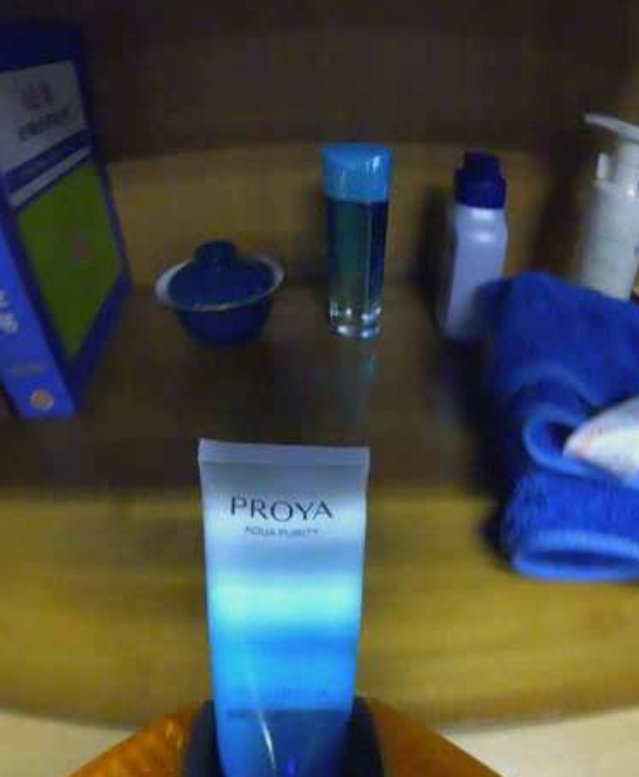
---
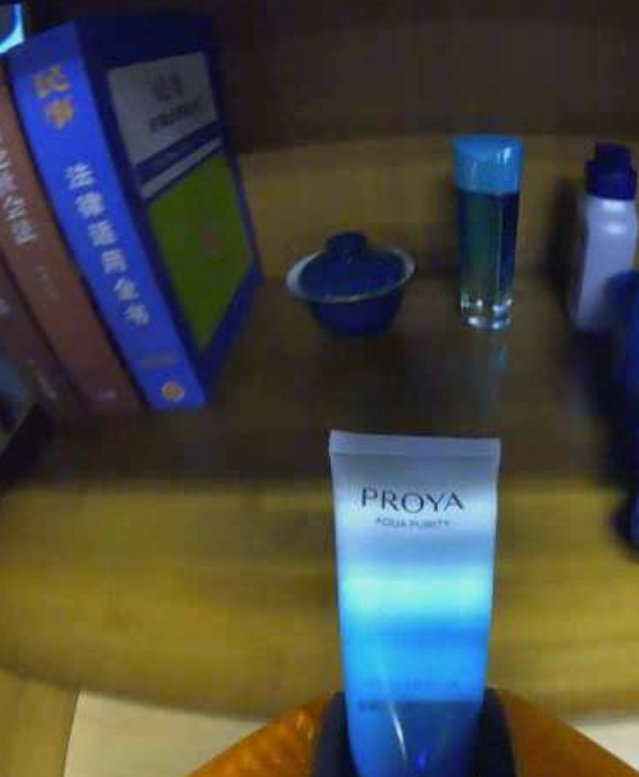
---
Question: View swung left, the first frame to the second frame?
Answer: yes

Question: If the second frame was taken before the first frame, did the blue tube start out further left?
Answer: no

